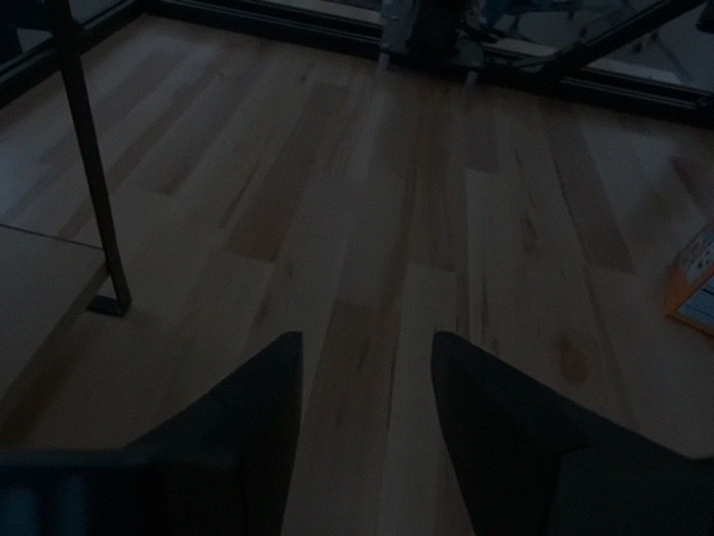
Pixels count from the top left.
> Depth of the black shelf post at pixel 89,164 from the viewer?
20.5 centimeters.
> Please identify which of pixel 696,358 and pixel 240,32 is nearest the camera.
Pixel 696,358.
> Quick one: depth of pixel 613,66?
66.2 centimeters.
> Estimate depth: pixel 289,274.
32.0 centimeters.
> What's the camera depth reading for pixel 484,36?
62.0 centimeters.
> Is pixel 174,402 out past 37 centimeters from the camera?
Nope.
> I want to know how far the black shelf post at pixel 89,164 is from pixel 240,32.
46.7 centimeters.
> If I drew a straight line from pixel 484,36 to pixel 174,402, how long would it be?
58.2 centimeters.
